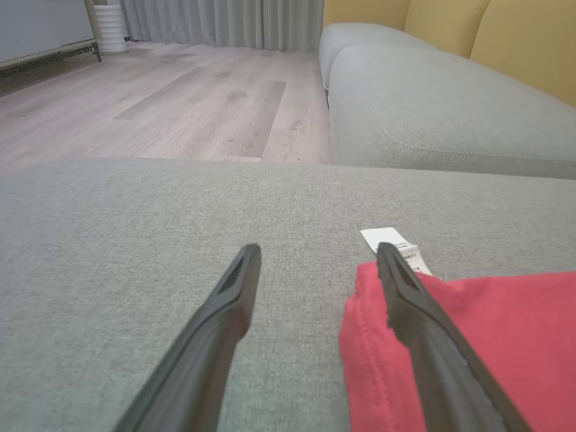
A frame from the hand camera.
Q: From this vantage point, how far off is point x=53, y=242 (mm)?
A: ~197 mm.
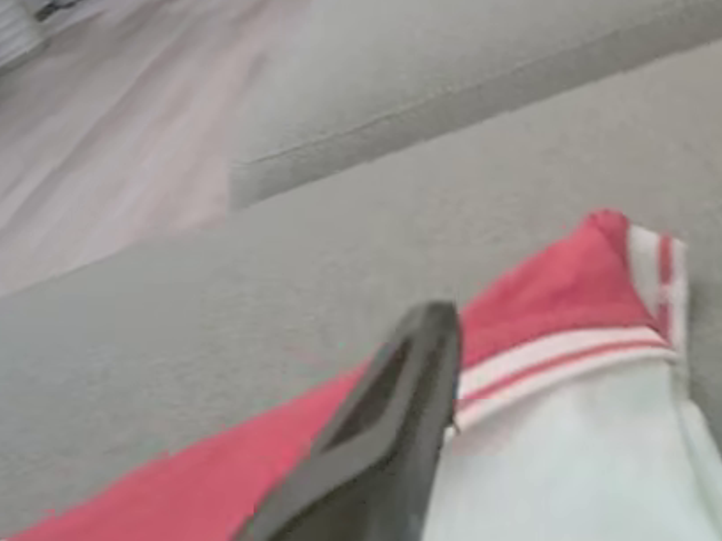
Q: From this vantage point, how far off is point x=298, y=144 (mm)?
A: ~591 mm.
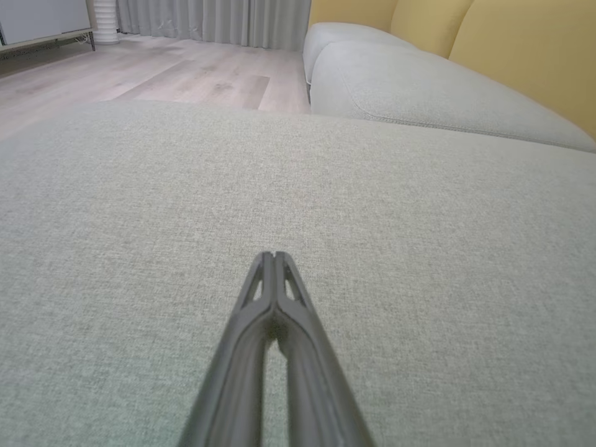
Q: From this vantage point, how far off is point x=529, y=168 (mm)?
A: ~327 mm.
